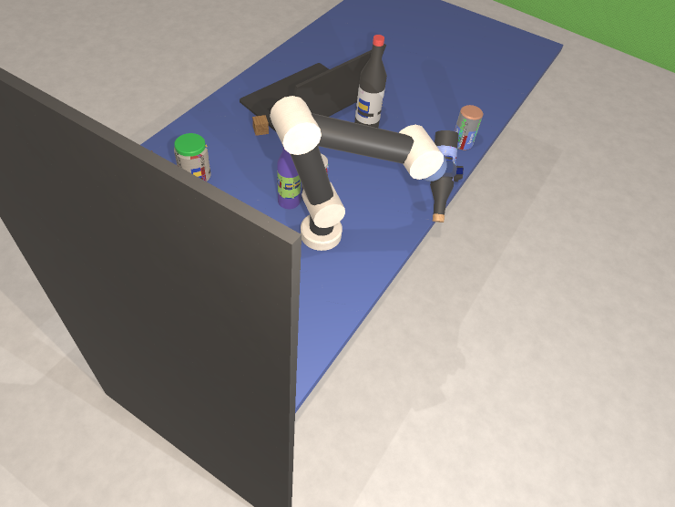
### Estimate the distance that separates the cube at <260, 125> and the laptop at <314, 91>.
Roughly 0.6 feet in a straight line.

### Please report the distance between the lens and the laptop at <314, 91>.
5.1 feet.

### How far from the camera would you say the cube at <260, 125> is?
The cube at <260, 125> sits about 5.3 feet away.

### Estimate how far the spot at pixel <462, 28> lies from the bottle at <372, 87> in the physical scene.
About 2.6 feet, straight-line.

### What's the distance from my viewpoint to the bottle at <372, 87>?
That's 5.1 feet.

